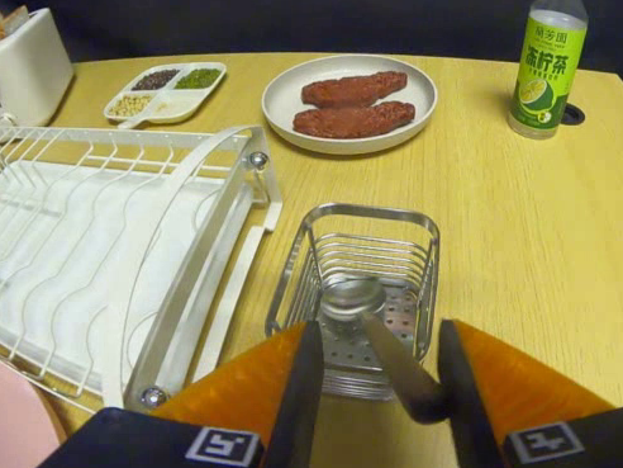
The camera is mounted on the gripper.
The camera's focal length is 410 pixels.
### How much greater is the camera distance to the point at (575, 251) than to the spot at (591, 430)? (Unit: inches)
8.7

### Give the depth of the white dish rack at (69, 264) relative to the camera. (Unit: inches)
12.9

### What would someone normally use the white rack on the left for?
Drying and holding dishes.

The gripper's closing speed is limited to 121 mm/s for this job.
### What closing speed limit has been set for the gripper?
The gripper's closing speed limit is 121 mm/s.

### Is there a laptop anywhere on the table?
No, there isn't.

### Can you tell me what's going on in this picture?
A gripper with orange fingers holds a spoon-like utensil over a metal wire basket on a wooden table, with a white dish rack, a plate of reddish-brown food and a bottle around it.

